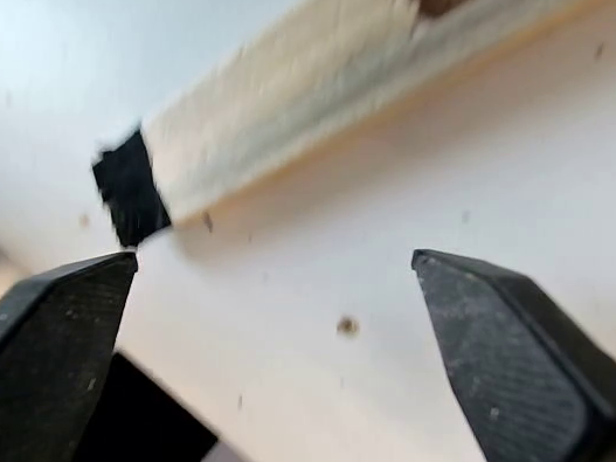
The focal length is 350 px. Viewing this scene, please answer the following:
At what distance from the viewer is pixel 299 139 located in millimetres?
107

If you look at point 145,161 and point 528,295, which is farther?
point 145,161

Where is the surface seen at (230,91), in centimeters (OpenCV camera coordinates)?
(-2.5, -4.4, 11.3)

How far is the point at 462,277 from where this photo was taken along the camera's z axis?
77 mm

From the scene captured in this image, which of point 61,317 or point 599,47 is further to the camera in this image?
point 599,47

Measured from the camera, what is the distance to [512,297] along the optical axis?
0.210ft

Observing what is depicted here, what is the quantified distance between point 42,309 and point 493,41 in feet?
0.358

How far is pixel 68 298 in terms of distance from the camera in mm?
67

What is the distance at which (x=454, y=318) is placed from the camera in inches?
3.15

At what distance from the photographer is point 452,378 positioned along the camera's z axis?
8.1 cm

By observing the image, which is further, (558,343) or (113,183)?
(113,183)

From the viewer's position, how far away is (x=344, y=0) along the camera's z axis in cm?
9.5

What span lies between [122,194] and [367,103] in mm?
103

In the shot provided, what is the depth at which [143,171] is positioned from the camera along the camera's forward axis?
137mm

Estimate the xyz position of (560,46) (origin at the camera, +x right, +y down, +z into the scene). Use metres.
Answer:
(0.062, -0.045, 0.092)

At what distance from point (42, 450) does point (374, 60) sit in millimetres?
111
